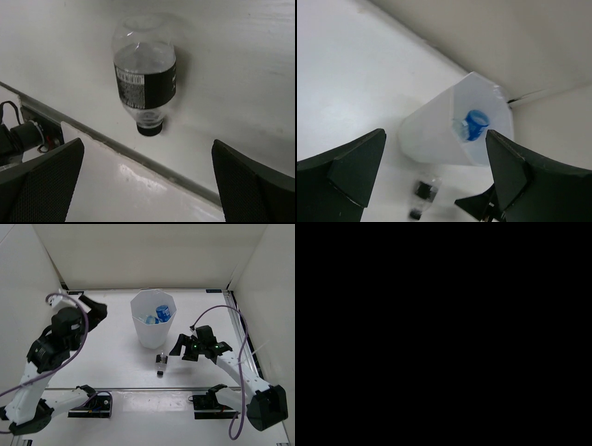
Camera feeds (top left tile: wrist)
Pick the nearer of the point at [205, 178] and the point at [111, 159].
The point at [205, 178]
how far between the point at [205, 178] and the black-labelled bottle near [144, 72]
Approx. 16 centimeters
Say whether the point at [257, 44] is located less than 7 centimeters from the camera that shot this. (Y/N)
N
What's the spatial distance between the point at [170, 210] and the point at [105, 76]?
Approx. 22 centimeters
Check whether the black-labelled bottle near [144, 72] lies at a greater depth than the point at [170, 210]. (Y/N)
N
